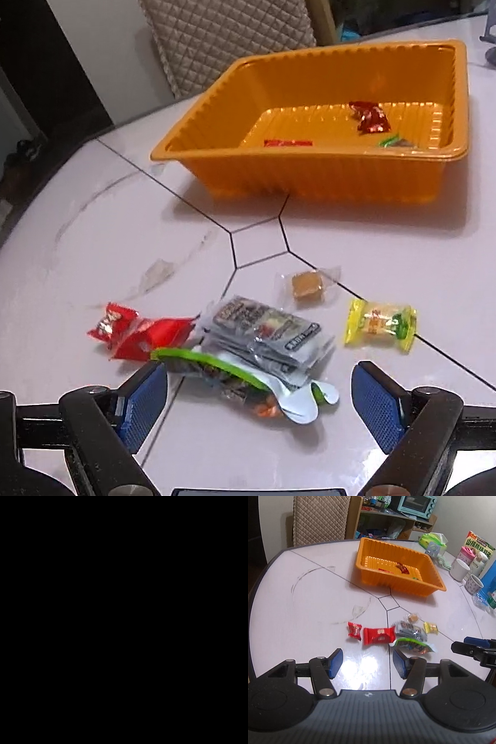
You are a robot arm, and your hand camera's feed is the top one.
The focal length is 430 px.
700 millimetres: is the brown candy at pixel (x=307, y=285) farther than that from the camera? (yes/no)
No.
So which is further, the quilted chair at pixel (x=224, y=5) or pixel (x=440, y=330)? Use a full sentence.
For the quilted chair at pixel (x=224, y=5) versus pixel (x=440, y=330), the deeper object is the quilted chair at pixel (x=224, y=5).
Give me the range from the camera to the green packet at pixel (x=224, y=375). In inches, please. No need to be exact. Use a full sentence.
Relative to the camera, the green packet at pixel (x=224, y=375) sits at a depth of 10 inches.
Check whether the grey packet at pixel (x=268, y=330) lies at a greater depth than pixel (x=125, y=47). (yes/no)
No.
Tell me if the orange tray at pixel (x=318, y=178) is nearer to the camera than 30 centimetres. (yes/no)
No.
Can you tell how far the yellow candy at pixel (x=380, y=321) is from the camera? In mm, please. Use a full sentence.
The yellow candy at pixel (x=380, y=321) lies at roughly 263 millimetres from the camera.
